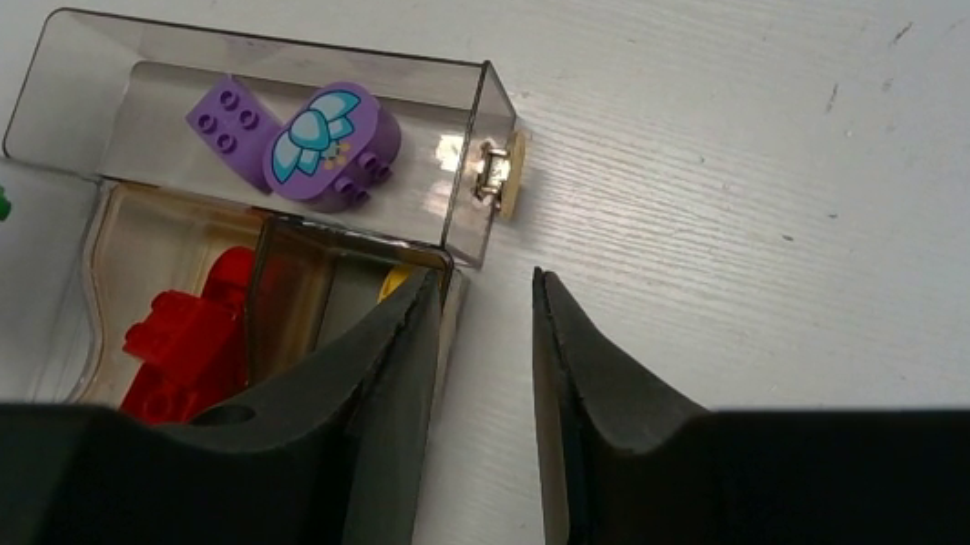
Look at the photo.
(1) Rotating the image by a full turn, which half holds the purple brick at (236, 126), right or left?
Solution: left
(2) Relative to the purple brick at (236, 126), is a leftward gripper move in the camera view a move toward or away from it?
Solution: toward
